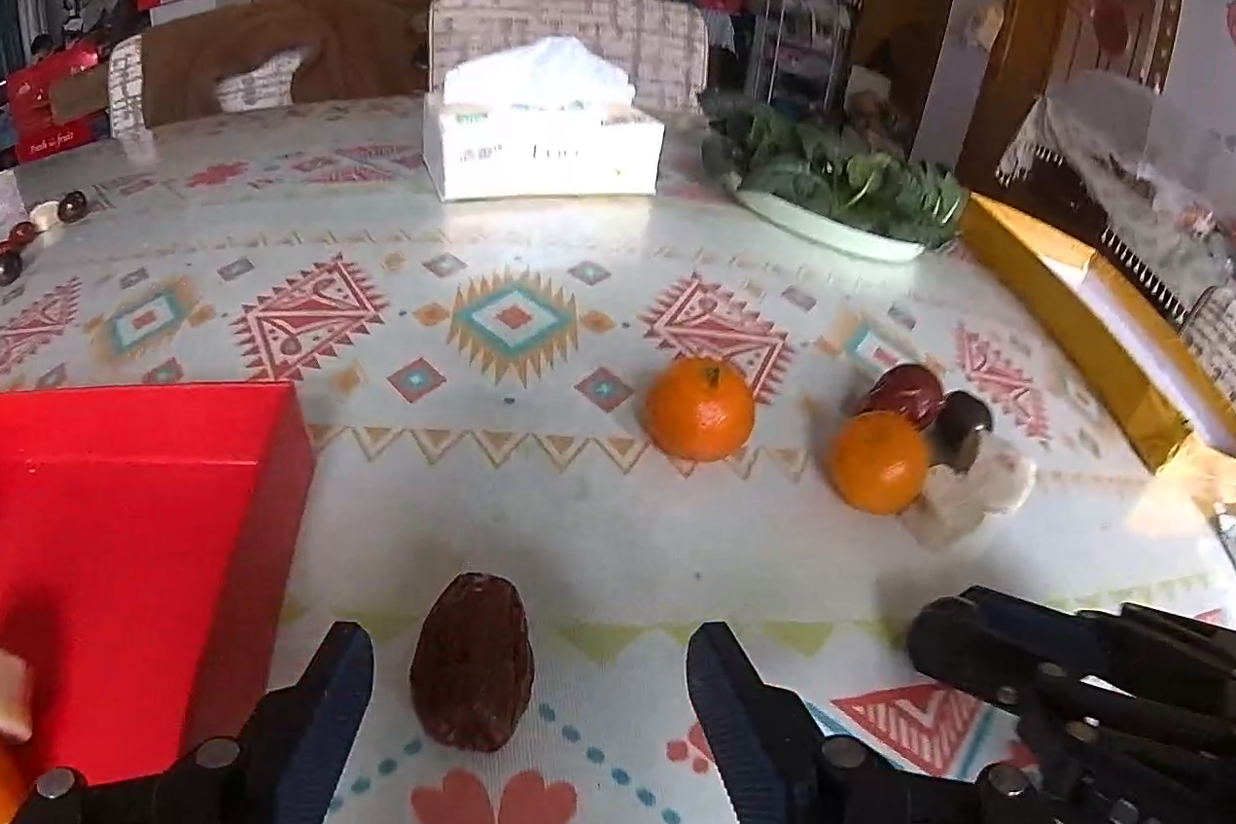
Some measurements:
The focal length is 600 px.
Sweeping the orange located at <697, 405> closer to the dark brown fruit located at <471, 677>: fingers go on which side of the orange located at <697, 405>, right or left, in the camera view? right
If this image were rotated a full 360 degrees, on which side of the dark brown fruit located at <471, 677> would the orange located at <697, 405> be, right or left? right
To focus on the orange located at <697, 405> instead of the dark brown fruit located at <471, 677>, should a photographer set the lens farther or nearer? farther
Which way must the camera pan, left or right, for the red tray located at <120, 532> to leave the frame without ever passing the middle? right
